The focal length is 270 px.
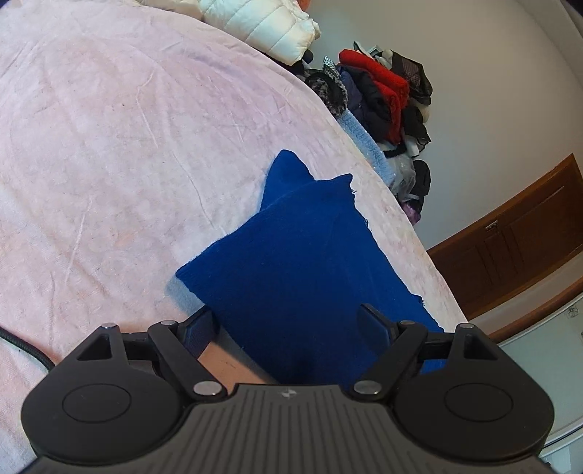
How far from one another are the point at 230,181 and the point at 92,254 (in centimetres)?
13.3

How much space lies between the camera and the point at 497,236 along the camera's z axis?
192.8 cm

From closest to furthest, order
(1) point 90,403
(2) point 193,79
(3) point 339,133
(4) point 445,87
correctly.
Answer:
1. (1) point 90,403
2. (2) point 193,79
3. (3) point 339,133
4. (4) point 445,87

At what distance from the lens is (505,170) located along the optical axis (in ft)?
5.70

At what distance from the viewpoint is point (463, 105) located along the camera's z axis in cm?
173.0

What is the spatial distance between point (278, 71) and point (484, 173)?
220.5 centimetres

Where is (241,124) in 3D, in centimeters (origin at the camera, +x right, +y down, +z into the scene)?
(-5.1, -13.1, 28.0)

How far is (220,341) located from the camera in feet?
0.46

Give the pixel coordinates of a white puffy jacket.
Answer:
[266,26]

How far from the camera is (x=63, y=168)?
11.1 cm

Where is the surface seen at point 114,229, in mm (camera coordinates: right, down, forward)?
(-94, -7, 126)

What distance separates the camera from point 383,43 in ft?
6.00

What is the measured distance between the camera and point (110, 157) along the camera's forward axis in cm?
14.1

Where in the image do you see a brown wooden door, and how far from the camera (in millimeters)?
[517, 233], 1817 millimeters

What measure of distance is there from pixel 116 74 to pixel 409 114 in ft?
6.16

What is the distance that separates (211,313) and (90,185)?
0.10 m

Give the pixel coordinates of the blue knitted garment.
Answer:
(291,263)

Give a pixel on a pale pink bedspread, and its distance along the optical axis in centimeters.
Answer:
(109, 145), 14.3 centimeters

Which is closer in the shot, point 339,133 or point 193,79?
point 193,79

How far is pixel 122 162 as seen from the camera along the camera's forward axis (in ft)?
0.48

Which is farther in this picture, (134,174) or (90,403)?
(134,174)
